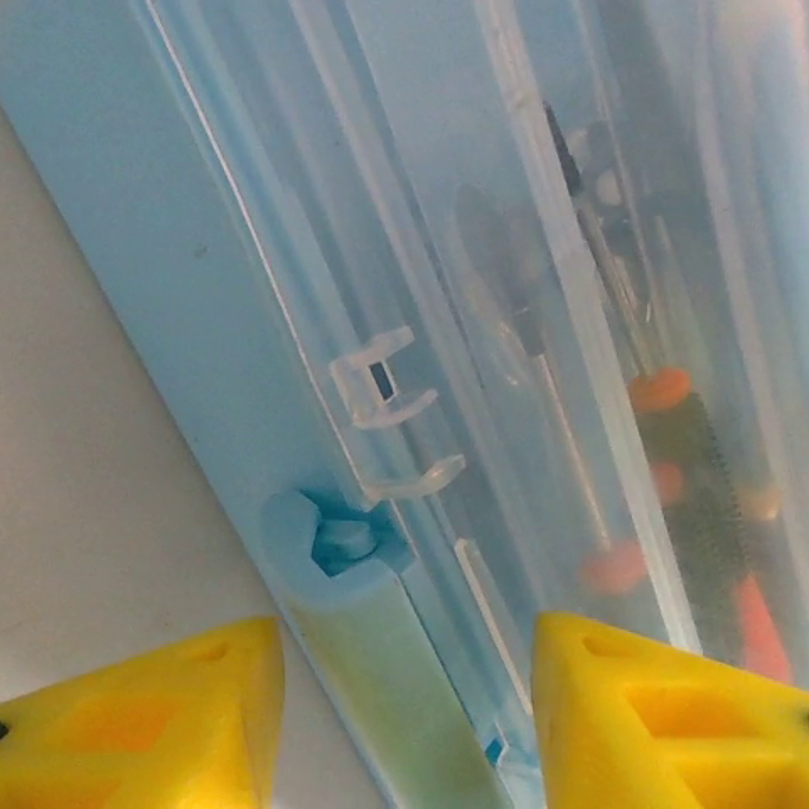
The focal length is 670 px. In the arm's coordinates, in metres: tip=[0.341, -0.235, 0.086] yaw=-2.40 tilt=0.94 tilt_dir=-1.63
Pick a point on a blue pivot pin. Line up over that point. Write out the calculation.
Blue pivot pin: at (337, 538)
Spot straight below the gripper: (404, 650)
Offset right in the picture ≈ -0.009 m
Offset up in the picture ≈ 0.015 m
Picture right, in the arm's axes = (cos(yaw), sin(yaw)) = (cos(-2.40), sin(-2.40)) = (-0.737, -0.675)
Picture up, in the arm's axes = (-sin(yaw), cos(yaw)) = (0.675, -0.737)
Move = offset right × picture right + offset up × picture up = -0.009 × (-0.737, -0.675) + 0.015 × (0.675, -0.737) = (0.017, -0.005) m
Target = tip + move = (0.341, -0.235) + (0.017, -0.005) = (0.358, -0.240) m
Length of the move = √(0.017² + (-0.005)²) = 0.018 m
Lined up before the move (within 0.02 m)? 0.018 < 0.02, so yes
